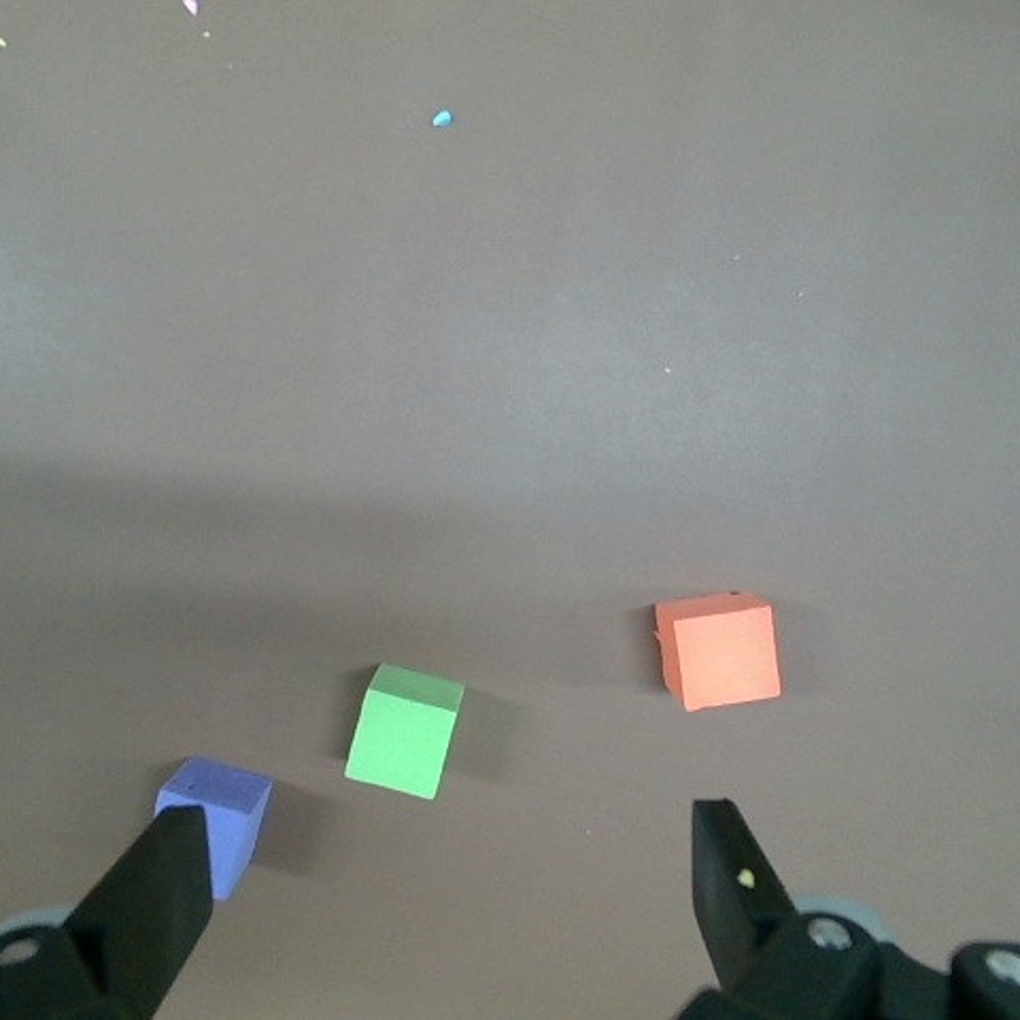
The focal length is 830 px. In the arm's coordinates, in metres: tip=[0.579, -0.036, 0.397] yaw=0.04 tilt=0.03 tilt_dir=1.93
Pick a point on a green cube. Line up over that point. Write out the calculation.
Green cube: pixel (409, 710)
Going straight down, the gripper lands at: (491, 551)
Gap right in the picture ≈ -0.053 m
Gap up in the picture ≈ -0.091 m
Picture right, in the arm's axes = (cos(yaw), sin(yaw)) = (cos(0.04), sin(0.04)) = (0.999, 0.040)
Picture up, in the arm's axes = (-sin(yaw), cos(yaw)) = (-0.040, 0.999)
Move = gap right · picture right + gap up · picture up = -0.053 · (0.999, 0.040) + (-0.091) · (-0.040, 0.999) = (-0.049, -0.093) m
Target = tip + move = (0.579, -0.036) + (-0.049, -0.093) = (0.530, -0.129) m
Distance to move = √((-0.049)² + (-0.093)²) = 0.105 m
Already lined up (within 0.02 m)? 0.105 ≥ 0.02, so no
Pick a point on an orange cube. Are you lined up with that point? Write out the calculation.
Orange cube: pixel (717, 638)
Going straight down, the gripper lands at: (491, 551)
Gap right in the picture ≈ 0.139 m
Gap up in the picture ≈ -0.049 m
Picture right, in the arm's axes = (cos(yaw), sin(yaw)) = (cos(0.04), sin(0.04)) = (0.999, 0.040)
Picture up, in the arm's axes = (-sin(yaw), cos(yaw)) = (-0.040, 0.999)
Move = gap right · picture right + gap up · picture up = 0.139 · (0.999, 0.040) + (-0.049) · (-0.040, 0.999) = (0.141, -0.043) m
Target = tip + move = (0.579, -0.036) + (0.141, -0.043) = (0.720, -0.079) m
Distance to move = √(0.141² + (-0.043)²) = 0.147 m
Lined up (within 0.02 m)? 0.147 ≥ 0.02, so no
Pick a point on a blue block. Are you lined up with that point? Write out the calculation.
Blue block: pixel (234, 795)
Going straight down, the gripper lands at: (491, 551)
Gap right in the picture ≈ -0.170 m
Gap up in the picture ≈ -0.152 m
Picture right, in the arm's axes = (cos(yaw), sin(yaw)) = (cos(0.04), sin(0.04)) = (0.999, 0.040)
Picture up, in the arm's axes = (-sin(yaw), cos(yaw)) = (-0.040, 0.999)
Move = gap right · picture right + gap up · picture up = -0.170 · (0.999, 0.040) + (-0.152) · (-0.040, 0.999) = (-0.164, -0.159) m
Target = tip + move = (0.579, -0.036) + (-0.164, -0.159) = (0.415, -0.195) m
Distance to move = √((-0.164)² + (-0.159)²) = 0.228 m
Lined up (within 0.02 m)? 0.228 ≥ 0.02, so no
